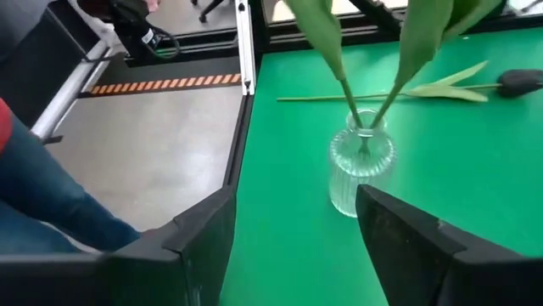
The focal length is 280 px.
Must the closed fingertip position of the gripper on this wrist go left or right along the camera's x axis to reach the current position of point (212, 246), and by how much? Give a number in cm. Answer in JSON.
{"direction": "left", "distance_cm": 2.5}

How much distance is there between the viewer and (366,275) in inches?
10.43

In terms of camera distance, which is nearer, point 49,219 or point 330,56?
point 330,56

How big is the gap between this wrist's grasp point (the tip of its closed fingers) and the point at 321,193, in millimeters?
221

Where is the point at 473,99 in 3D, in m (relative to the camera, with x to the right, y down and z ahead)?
(0.262, -0.065, 0.352)

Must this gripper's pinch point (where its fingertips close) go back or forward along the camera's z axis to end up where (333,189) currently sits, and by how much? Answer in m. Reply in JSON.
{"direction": "forward", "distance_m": 0.168}

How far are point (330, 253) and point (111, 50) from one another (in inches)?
104.70

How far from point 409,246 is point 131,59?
0.600 meters

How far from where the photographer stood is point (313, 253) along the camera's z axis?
0.286 m

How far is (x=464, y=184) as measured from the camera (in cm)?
29.8

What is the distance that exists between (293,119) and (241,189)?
126 millimetres

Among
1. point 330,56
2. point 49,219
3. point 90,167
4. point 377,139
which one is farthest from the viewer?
point 90,167

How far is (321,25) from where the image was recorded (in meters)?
0.146

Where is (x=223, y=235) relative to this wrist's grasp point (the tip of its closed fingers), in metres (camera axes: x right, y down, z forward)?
(-0.024, 0.007, -0.028)

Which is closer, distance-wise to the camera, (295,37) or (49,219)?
(295,37)

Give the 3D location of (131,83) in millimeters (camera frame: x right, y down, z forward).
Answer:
(-998, -481, 1979)

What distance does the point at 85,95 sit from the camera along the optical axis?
2016 millimetres

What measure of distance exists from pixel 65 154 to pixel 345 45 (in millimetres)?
1859

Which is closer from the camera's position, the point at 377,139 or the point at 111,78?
the point at 377,139

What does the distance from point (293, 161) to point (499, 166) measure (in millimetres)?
229

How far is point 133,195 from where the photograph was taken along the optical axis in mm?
1403

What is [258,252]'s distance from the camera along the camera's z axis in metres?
0.297

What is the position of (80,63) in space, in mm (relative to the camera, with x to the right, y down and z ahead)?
(-1479, -677, 2127)

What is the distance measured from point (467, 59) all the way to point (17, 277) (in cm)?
50.3

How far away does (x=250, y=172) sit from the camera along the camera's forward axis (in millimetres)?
358

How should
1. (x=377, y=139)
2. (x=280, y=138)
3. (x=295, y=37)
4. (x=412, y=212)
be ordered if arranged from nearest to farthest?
(x=412, y=212) < (x=377, y=139) < (x=280, y=138) < (x=295, y=37)

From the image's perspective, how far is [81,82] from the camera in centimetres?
206.1
